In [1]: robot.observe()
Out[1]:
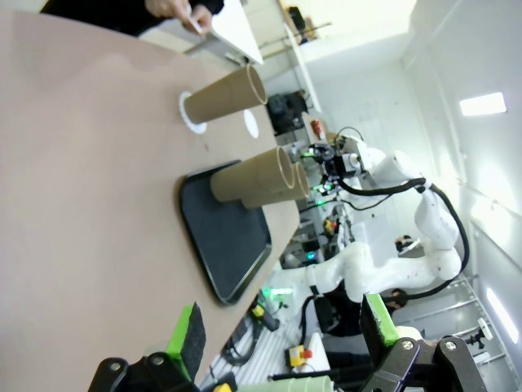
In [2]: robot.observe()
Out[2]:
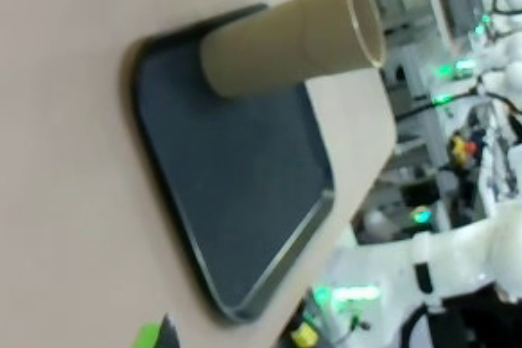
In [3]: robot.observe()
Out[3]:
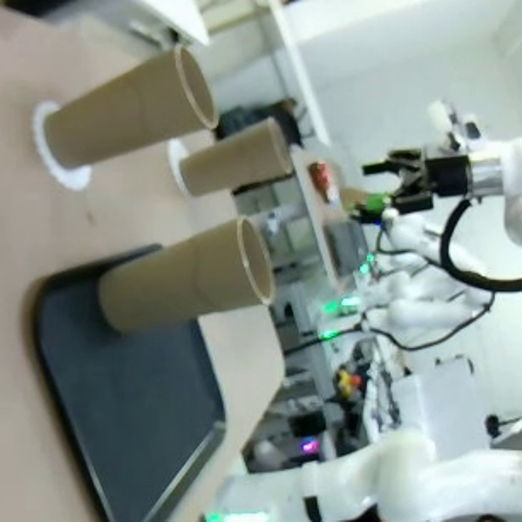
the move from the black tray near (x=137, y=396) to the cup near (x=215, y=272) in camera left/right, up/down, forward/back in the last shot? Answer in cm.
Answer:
8 centimeters right; 12 centimeters up; 8 centimeters back
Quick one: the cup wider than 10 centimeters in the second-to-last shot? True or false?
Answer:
false
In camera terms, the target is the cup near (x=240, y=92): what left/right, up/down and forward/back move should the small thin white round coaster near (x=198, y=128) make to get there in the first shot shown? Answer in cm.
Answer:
10 centimeters right; 5 centimeters up; 9 centimeters back
